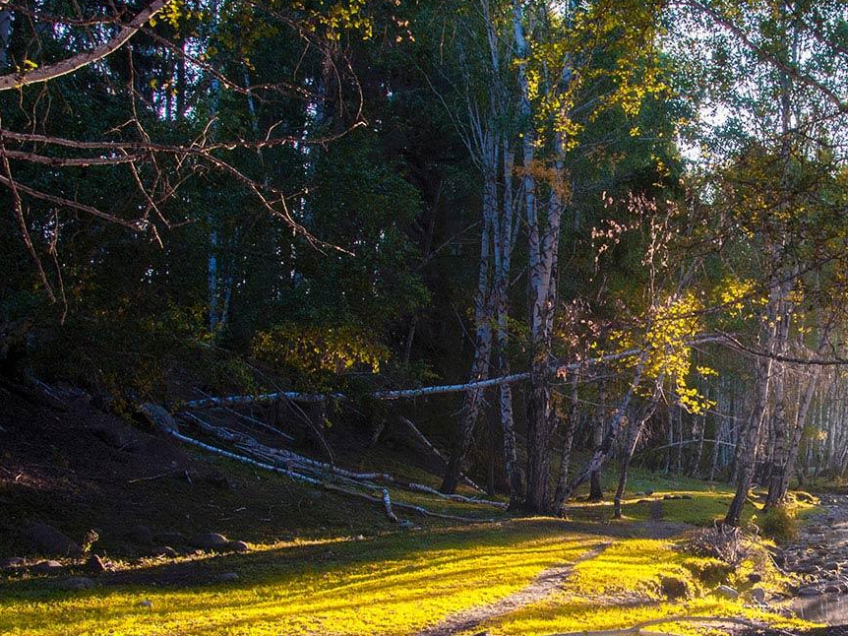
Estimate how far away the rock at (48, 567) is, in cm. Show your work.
Endpoints: (33, 565), (64, 567)
Real size ≈ 36.4 cm
Size in pixels = √((64 − 33)² + (567 − 565)²) = 31 px
Focal length ≈ 820 px
Distance from the camera = focal length × real size / size in pixels = 820 × 36.4 / 31 = 962.8 cm
